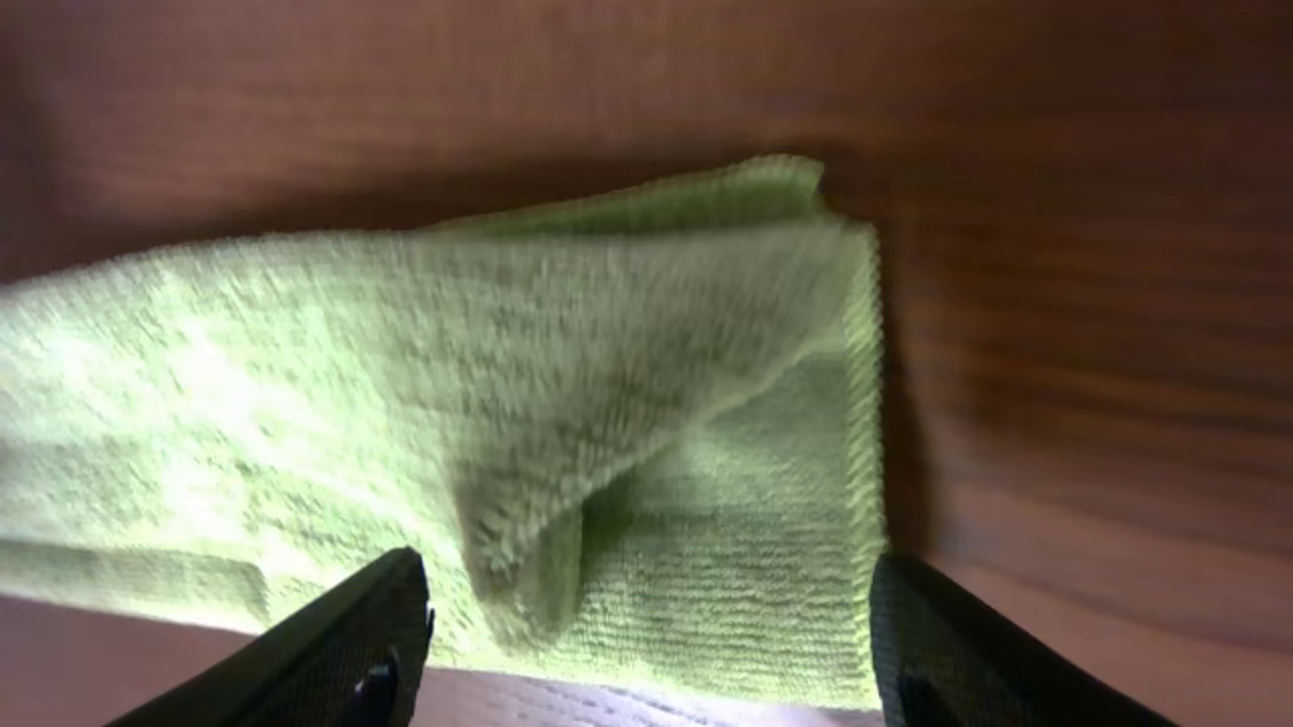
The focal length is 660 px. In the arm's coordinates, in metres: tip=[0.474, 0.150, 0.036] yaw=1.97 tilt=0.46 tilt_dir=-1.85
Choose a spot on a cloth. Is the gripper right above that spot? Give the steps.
Cloth: pixel (550, 392)
Spot straight below the gripper: (700, 523)
Gap right in the picture: about -0.021 m
Gap up in the picture: about 0.027 m
Picture right, in the arm's axes = (cos(yaw), sin(yaw)) = (cos(1.97), sin(1.97)) = (-0.389, 0.921)
Picture up, in the arm's axes = (-sin(yaw), cos(yaw)) = (-0.921, -0.389)
Move = gap right * picture right + gap up * picture up = -0.021 * (-0.389, 0.921) + 0.027 * (-0.921, -0.389) = (-0.017, -0.030) m
New position = tip + move = (0.474, 0.150) + (-0.017, -0.030) = (0.457, 0.120) m
Distance to move = sqrt((-0.017)^2 + (-0.030)^2) = 0.034 m
Lined up (within 0.02 m)? 0.034 >= 0.02, so no
